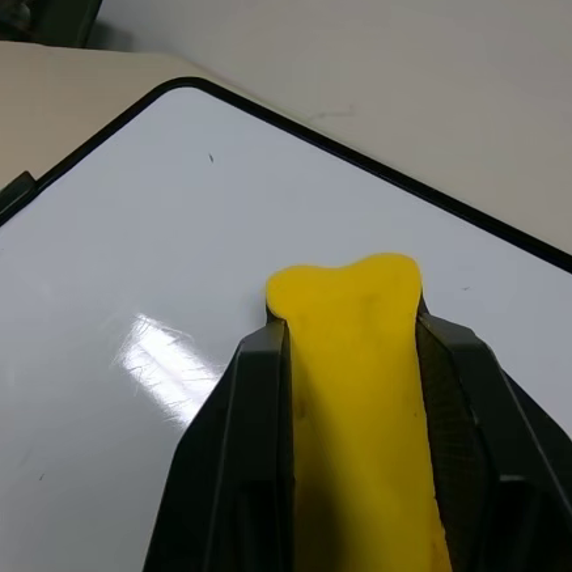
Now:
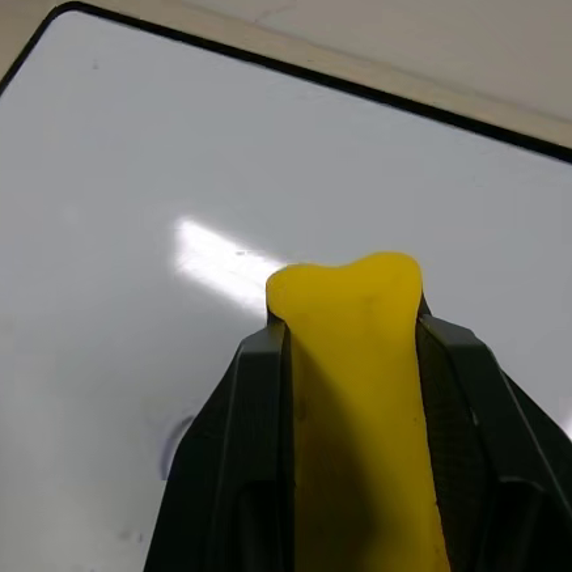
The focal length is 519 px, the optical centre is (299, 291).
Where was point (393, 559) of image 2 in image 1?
moved
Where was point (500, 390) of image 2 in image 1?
on the gripper
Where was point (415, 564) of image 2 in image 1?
moved
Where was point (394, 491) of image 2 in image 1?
moved
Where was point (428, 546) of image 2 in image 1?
moved
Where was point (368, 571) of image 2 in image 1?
moved
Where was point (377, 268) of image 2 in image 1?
moved
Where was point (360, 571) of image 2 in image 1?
moved
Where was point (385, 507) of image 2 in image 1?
moved
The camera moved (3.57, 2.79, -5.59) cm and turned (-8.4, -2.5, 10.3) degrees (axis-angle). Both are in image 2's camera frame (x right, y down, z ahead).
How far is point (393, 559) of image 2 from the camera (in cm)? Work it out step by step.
Match in image 1: it moved, so can't triangulate
Depth ≈ 8.2 cm
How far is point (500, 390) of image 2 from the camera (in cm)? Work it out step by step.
Match in image 1: it moves with the camera, so can't triangulate
Depth ≈ 7.1 cm
